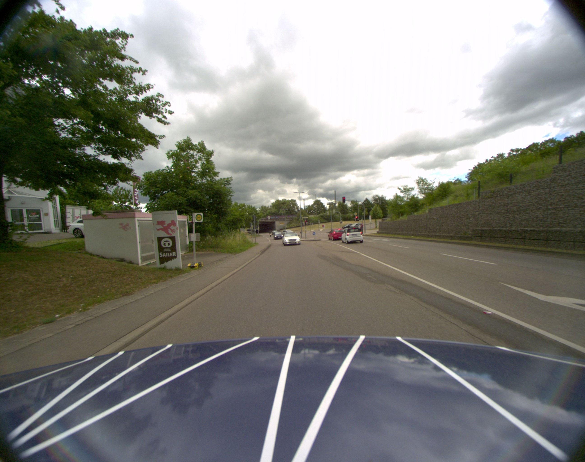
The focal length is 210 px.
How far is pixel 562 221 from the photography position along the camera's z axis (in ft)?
29.8

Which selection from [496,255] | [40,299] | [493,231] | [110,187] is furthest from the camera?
[493,231]

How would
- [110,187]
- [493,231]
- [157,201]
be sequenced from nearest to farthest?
[110,187]
[493,231]
[157,201]

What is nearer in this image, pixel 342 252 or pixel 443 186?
pixel 342 252

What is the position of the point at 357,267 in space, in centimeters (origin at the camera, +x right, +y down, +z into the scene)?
(274, 148, 879)

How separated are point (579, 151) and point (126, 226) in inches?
1024

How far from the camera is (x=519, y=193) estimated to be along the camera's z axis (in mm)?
11075

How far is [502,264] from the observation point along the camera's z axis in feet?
25.8

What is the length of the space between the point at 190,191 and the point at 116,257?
24.2 ft

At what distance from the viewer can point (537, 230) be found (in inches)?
396

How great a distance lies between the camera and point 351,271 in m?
8.21

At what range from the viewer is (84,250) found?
9.92 meters

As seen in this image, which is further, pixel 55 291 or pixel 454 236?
pixel 454 236

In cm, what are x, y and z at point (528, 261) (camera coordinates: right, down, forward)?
(932, 112, 815)

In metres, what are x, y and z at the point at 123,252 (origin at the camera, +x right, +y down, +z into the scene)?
(-8.29, 0.96, 9.99)

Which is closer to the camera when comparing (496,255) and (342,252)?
(496,255)

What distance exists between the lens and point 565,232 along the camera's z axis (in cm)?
888

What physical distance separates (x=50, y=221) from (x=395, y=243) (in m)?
32.7

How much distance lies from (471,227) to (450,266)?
902 cm

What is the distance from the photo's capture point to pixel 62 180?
565 centimetres

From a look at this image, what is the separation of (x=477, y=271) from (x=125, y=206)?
62.8 metres

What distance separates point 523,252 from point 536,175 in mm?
5338

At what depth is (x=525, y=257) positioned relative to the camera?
353 inches
